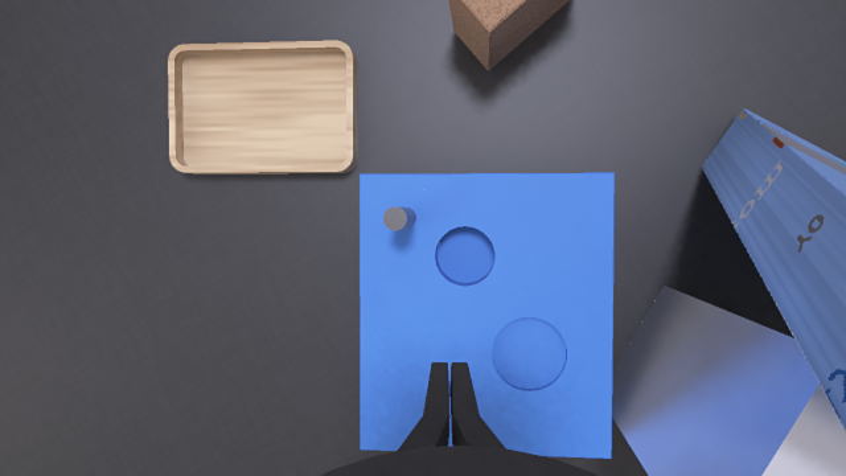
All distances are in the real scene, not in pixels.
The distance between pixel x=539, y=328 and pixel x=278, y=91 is 159 mm.
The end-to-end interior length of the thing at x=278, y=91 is 80 mm.
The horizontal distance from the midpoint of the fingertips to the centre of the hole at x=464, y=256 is 27 mm.
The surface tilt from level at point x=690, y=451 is 90 deg.
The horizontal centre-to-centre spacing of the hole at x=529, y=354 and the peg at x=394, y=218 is 71 mm.
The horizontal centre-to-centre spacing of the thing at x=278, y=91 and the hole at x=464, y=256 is 114 mm.
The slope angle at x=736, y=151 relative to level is 90 deg.
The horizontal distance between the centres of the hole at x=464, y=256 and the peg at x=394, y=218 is 27 mm.
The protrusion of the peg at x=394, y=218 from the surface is 31 mm.
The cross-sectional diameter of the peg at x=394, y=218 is 8 mm.
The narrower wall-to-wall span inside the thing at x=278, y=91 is 52 mm.
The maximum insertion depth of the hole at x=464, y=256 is 12 mm.
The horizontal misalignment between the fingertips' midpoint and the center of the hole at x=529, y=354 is 29 mm.
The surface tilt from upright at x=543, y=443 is 90 deg.
